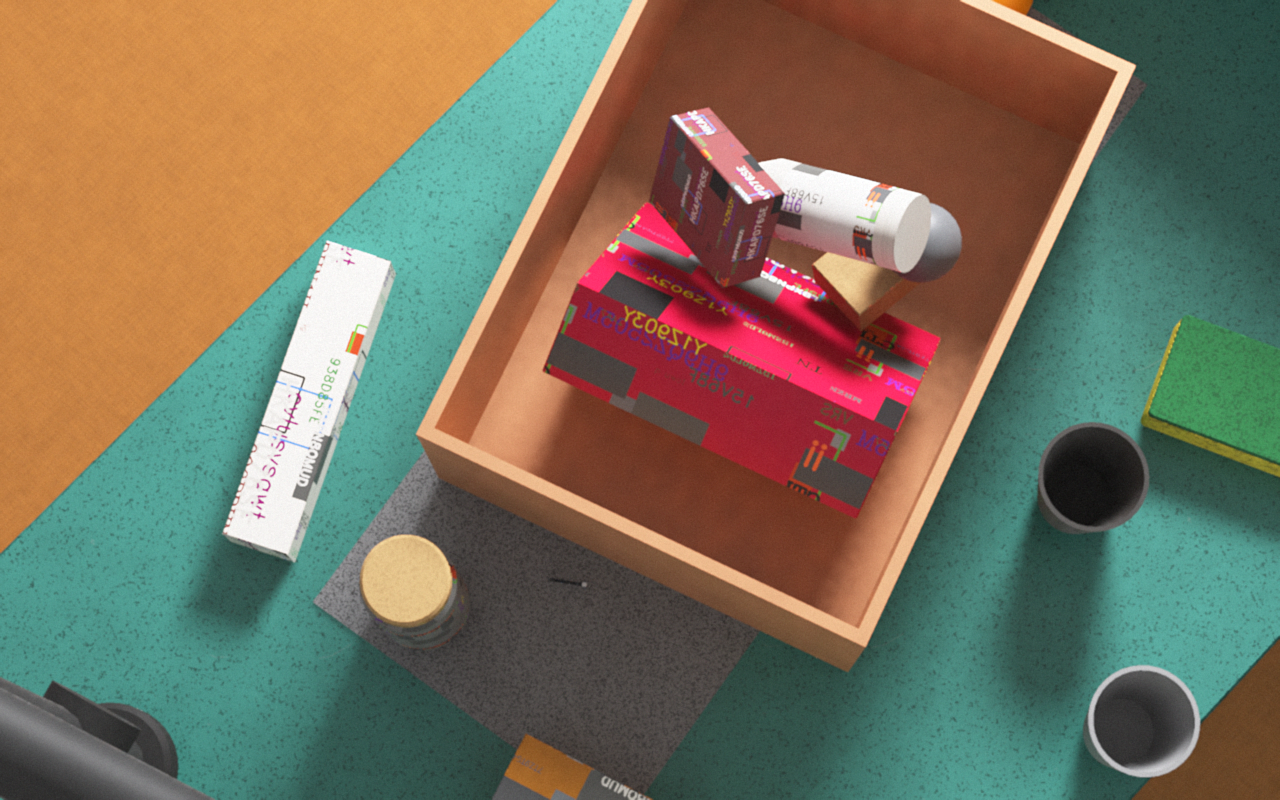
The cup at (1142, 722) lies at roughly 6.1 feet from the camera.
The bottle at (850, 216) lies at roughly 5.7 feet from the camera.
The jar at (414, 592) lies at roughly 5.7 feet from the camera.
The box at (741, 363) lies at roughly 5.7 feet from the camera.
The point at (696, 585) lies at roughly 5.9 feet from the camera.
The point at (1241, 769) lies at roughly 8.6 feet from the camera.
